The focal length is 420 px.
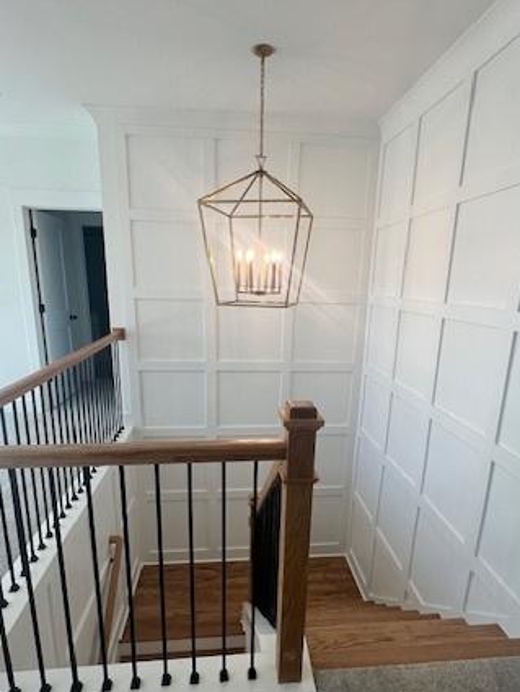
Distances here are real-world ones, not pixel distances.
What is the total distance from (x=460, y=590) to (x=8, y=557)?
2.08 metres

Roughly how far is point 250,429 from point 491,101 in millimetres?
2705

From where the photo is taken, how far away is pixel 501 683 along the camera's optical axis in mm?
1200

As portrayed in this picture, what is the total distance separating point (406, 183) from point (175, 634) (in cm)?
345

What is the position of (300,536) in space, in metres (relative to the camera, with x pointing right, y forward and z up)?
(0.12, 1.16, -0.55)

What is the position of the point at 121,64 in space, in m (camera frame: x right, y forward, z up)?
(-0.75, 2.52, 1.51)

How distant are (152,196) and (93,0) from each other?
55.1 inches

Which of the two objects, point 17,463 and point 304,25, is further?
point 304,25

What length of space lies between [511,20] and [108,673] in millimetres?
2825

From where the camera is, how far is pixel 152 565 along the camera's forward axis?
3633 mm

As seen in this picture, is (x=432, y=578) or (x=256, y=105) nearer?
(x=432, y=578)

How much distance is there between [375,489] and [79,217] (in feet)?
15.9

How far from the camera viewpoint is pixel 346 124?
3.29 metres

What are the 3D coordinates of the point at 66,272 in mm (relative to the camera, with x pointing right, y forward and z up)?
(-2238, 5109, 805)

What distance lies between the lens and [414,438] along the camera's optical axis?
8.53 ft

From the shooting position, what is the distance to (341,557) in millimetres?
3727

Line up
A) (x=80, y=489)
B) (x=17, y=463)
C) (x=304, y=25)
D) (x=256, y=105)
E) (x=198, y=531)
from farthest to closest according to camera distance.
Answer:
(x=198, y=531)
(x=256, y=105)
(x=80, y=489)
(x=304, y=25)
(x=17, y=463)

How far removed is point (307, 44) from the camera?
7.30ft

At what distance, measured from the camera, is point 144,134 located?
324 centimetres

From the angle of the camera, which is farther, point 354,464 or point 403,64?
point 354,464

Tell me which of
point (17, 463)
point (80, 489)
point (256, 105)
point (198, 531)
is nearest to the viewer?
point (17, 463)

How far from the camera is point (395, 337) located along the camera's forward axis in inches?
117

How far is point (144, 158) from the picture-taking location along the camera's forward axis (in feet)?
10.7
